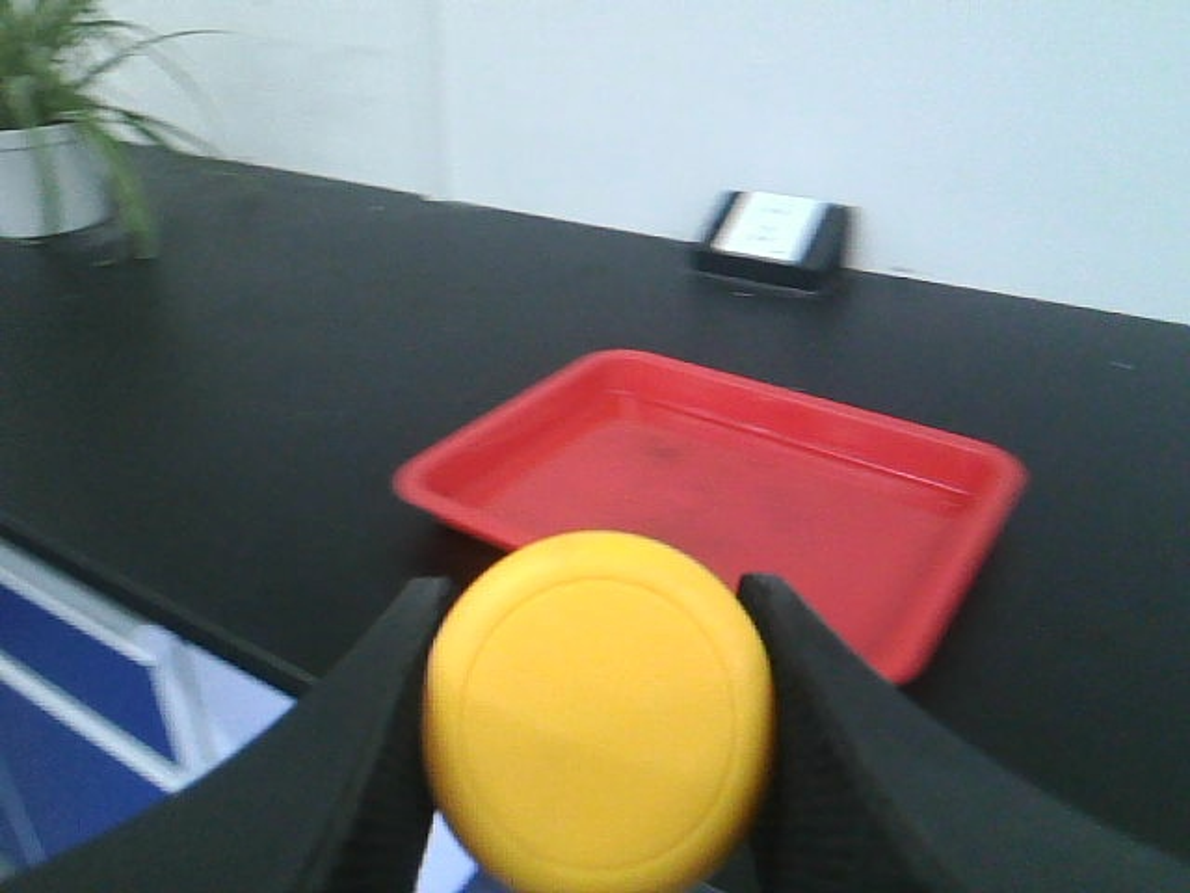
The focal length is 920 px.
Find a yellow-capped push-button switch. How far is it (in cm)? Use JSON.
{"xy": [601, 689], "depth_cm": 10.1}
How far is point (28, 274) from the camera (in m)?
1.03
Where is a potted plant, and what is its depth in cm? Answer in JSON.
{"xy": [67, 175], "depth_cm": 113.3}
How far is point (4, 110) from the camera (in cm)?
109.1
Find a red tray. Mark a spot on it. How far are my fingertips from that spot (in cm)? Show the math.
Where the fingertips would meet: pixel (596, 645), depth ≈ 12.0 cm
Red tray: pixel (878, 512), depth ≈ 59.8 cm
Ahead = object depth − fingertip depth = 59.8 − 12.0 = 47.8 cm
Right of the fingertips ≈ 18.3 cm
Down from the fingertips ≈ 3.3 cm
Distance = √(ahead² + right² + down²) = √(47.8² + 18.3² + 3.3²) = 51.3 cm
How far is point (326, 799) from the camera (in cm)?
7.0
